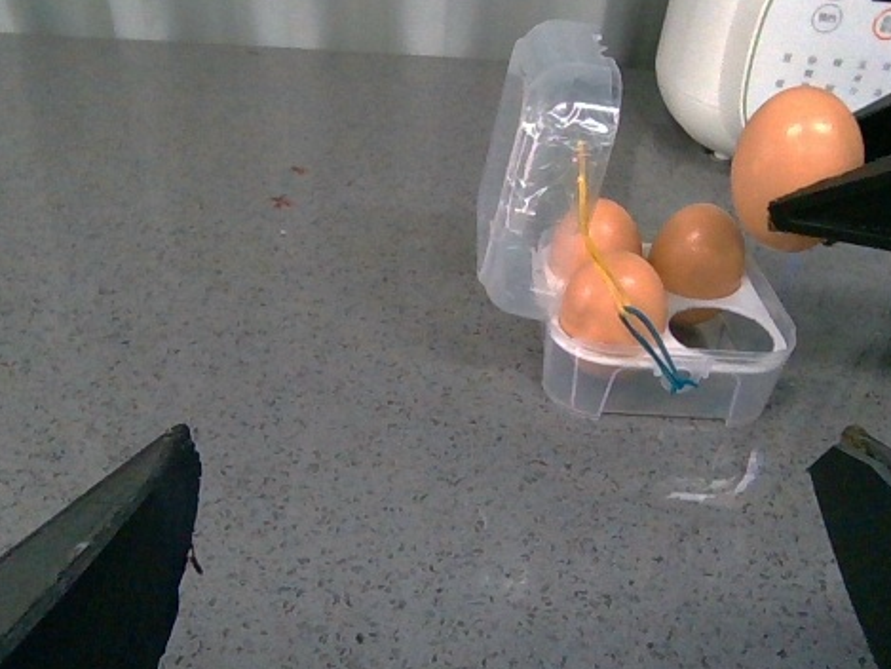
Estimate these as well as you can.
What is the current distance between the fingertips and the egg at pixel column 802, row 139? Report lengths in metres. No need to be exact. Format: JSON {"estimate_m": 0.20}
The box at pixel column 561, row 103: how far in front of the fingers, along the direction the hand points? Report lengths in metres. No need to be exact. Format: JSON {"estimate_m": 0.17}
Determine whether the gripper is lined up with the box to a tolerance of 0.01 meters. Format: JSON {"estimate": false}
